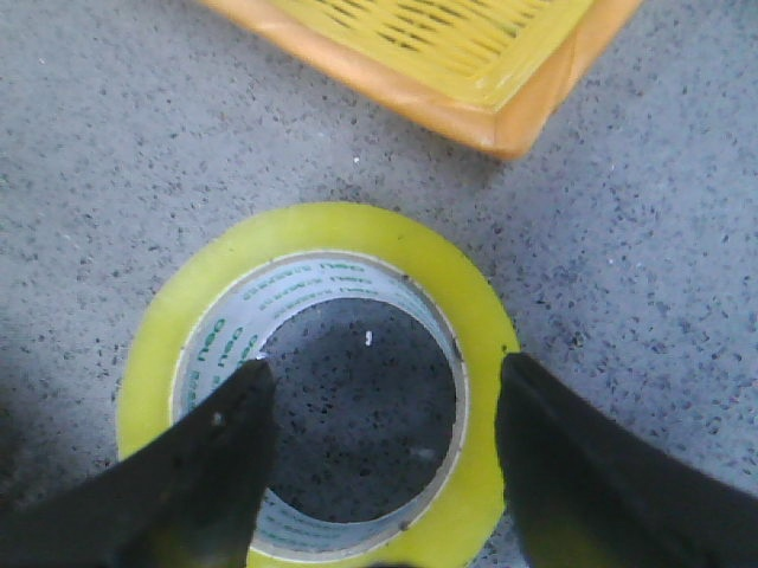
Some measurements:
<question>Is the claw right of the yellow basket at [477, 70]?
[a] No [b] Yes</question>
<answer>a</answer>
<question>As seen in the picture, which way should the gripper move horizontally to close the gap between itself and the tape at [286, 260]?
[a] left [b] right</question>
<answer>a</answer>
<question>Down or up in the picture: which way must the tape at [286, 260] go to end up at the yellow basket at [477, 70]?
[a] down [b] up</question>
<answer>b</answer>
